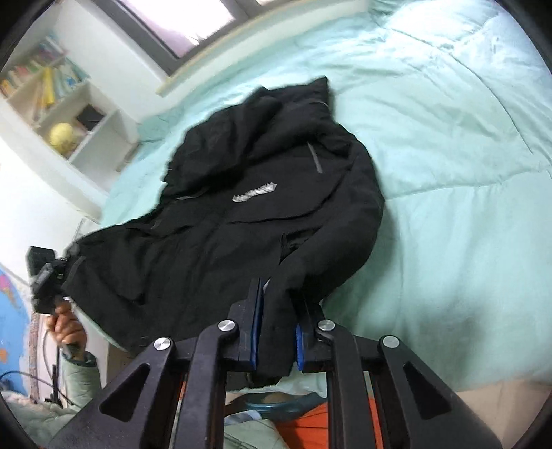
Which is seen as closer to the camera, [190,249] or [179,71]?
[190,249]

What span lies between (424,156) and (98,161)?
1638 mm

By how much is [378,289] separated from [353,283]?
0.084 ft

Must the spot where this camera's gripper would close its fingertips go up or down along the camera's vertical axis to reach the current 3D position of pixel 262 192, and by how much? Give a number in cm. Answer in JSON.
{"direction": "up", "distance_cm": 9.4}

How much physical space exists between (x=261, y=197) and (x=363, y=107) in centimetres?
24.3

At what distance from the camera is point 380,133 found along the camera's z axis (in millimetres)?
257

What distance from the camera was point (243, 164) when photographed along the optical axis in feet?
1.123

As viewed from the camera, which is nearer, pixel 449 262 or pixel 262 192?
pixel 449 262

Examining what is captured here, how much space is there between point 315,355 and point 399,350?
0.032 m

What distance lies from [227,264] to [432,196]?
0.255m

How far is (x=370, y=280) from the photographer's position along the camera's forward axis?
7.05 inches

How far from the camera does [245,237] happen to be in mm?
272

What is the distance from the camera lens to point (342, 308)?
0.180 m

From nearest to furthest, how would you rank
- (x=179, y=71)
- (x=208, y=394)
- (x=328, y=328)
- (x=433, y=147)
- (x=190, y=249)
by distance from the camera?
1. (x=208, y=394)
2. (x=328, y=328)
3. (x=433, y=147)
4. (x=190, y=249)
5. (x=179, y=71)

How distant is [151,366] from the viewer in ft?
0.175

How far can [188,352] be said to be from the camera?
6.7 cm

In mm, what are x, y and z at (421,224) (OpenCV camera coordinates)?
(145, -8, 175)

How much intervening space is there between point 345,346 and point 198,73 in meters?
1.328

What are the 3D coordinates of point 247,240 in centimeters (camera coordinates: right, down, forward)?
(-3.4, 1.1, 26.8)

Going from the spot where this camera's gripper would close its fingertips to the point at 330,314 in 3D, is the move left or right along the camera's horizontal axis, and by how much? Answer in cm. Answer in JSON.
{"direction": "right", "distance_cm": 5.1}

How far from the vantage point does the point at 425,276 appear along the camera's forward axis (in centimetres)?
15.1

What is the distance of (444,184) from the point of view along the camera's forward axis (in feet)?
0.573

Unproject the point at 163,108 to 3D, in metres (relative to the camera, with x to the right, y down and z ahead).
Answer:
(-0.725, -0.806, 1.081)

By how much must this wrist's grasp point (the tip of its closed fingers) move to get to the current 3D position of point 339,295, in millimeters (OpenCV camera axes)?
(60, 23, 58)

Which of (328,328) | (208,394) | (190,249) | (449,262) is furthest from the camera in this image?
(190,249)

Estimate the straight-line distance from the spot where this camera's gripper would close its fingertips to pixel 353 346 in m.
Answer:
0.070

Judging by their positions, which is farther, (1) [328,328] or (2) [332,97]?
(2) [332,97]
